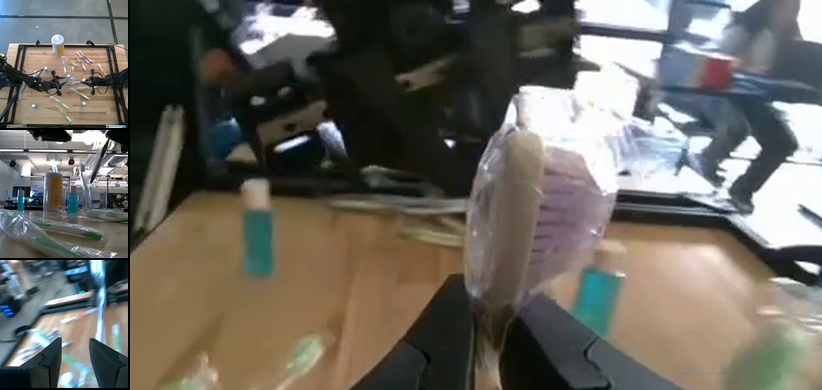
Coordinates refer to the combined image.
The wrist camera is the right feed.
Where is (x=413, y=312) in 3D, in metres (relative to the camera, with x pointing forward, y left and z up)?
(0.463, 0.058, -0.108)

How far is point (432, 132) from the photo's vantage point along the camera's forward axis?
0.216 metres

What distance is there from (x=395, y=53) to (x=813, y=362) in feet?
1.548

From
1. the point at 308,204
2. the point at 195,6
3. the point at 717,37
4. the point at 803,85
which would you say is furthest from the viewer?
the point at 717,37

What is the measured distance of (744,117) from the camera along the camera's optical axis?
2.913m

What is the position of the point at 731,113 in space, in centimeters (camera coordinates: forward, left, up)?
(290.4, -141.2, 44.9)

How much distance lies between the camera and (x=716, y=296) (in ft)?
1.846

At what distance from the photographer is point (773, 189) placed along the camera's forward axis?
335.9 centimetres

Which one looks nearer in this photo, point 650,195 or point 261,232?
point 261,232

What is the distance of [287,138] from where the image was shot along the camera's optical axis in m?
0.237

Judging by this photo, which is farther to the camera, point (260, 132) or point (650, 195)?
point (650, 195)

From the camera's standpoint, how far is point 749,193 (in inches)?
121.12

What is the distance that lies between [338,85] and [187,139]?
18.56 inches

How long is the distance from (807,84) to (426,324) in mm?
2854

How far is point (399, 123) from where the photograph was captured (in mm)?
221

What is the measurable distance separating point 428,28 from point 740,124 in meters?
3.073

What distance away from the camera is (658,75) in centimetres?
233.2

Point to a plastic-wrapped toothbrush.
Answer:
(533, 199)
